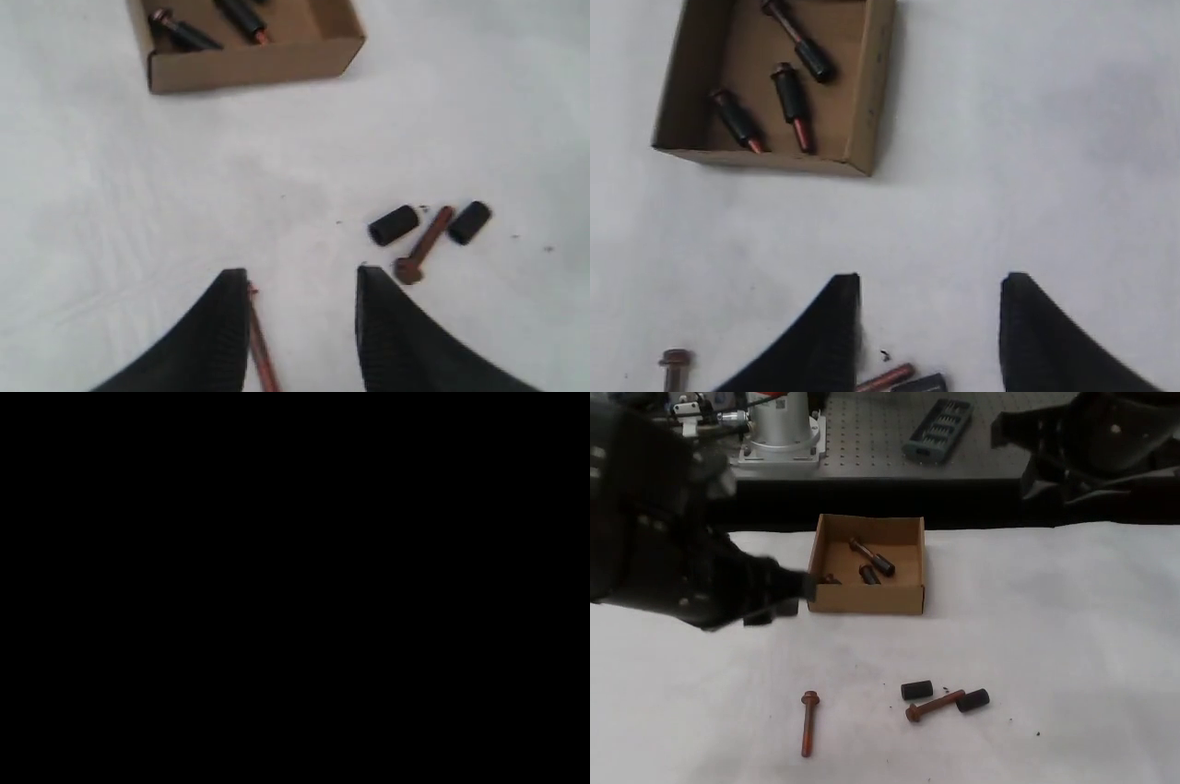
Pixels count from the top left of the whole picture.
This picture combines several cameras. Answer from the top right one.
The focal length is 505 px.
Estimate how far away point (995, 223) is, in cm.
35.6
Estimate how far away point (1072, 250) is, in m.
0.34
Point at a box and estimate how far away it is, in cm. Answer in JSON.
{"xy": [871, 64], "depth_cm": 35.4}
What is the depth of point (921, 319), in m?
0.35
